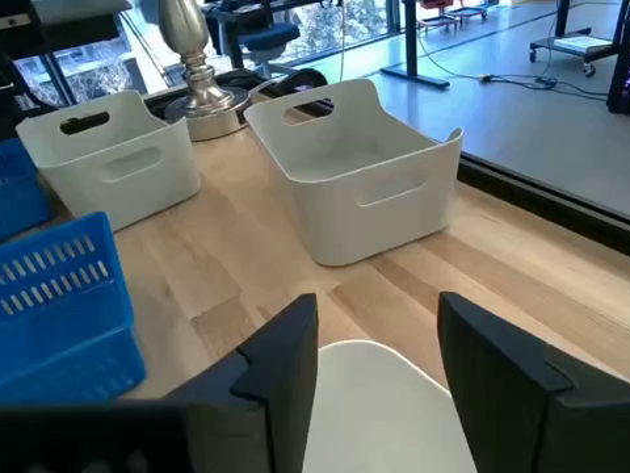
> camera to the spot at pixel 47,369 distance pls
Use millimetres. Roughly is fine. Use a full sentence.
The estimated depth of the spot at pixel 47,369 from the camera is 232mm.
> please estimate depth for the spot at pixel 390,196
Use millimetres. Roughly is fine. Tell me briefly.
The camera depth at the spot at pixel 390,196 is 313mm.
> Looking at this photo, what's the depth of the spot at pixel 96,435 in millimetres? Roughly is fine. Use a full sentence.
The picture puts the spot at pixel 96,435 at a depth of 36mm.
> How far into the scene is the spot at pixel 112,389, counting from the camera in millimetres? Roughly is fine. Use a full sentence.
The distance between the lens and the spot at pixel 112,389 is 261mm.
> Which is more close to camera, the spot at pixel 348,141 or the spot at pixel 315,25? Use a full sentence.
For the spot at pixel 348,141 versus the spot at pixel 315,25, closer to the camera is the spot at pixel 348,141.
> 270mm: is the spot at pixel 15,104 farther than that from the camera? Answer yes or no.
Yes
